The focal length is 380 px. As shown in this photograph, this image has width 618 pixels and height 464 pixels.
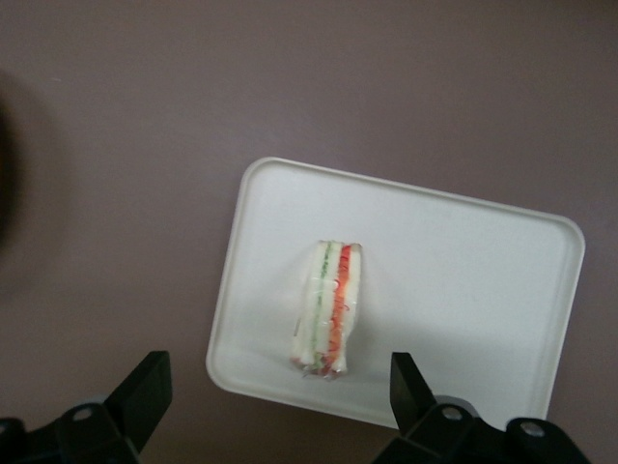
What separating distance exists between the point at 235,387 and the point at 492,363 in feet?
0.943

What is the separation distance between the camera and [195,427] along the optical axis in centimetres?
42.9

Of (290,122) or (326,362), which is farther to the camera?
(290,122)

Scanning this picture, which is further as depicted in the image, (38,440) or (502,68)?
(502,68)

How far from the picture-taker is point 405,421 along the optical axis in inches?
4.89

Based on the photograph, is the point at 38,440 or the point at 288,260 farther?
the point at 288,260

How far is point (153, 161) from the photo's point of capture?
426 mm

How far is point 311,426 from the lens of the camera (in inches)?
16.65

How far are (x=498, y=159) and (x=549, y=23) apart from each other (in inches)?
6.06

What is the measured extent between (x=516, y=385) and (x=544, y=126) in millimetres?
284

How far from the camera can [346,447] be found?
0.421 meters

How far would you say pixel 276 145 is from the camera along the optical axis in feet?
1.373

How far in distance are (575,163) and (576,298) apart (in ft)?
0.478

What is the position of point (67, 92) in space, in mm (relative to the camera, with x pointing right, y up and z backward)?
(-282, 166, -428)

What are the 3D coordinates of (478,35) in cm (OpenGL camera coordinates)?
(18.2, 22.0, -40.5)

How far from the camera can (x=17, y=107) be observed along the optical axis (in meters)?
0.431

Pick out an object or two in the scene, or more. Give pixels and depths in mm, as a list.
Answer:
- tray (463, 290): 408 mm
- sandwich (329, 308): 357 mm

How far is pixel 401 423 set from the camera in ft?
0.423
